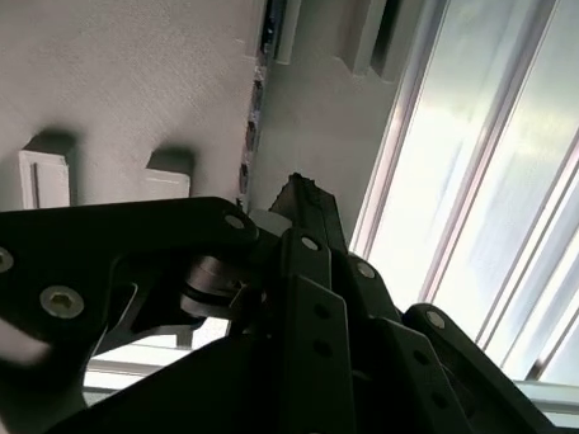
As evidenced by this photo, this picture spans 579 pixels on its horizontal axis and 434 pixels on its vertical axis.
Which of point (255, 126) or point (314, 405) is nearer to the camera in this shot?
point (314, 405)

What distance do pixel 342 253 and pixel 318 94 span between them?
0.274 feet

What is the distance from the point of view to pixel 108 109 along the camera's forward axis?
0.192 metres

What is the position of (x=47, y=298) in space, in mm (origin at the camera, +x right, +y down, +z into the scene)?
(-36, 12, 74)

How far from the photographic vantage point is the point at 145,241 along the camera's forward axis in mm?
96

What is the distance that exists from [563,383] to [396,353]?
25.0cm

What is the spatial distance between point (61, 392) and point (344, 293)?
6.8cm

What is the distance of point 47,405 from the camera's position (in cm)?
7.0

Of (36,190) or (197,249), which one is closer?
(197,249)

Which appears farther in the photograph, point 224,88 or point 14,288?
point 224,88

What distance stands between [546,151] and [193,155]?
0.149m

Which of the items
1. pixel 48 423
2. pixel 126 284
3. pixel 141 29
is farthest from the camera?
pixel 141 29

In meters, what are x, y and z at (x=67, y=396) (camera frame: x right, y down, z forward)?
(-0.034, 0.027, 0.073)

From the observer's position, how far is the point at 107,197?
21.0cm

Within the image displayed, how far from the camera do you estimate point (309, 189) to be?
0.525 feet

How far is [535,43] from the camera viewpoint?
197 mm

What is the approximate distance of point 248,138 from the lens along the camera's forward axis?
0.183m

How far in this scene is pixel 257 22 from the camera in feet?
0.519

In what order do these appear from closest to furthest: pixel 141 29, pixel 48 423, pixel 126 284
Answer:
pixel 48 423 → pixel 126 284 → pixel 141 29

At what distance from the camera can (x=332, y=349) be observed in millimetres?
86

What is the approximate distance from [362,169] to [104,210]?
13.2 centimetres

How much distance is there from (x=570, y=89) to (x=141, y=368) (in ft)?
0.803

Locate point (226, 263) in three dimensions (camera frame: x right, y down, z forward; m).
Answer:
(-0.014, 0.010, 0.111)
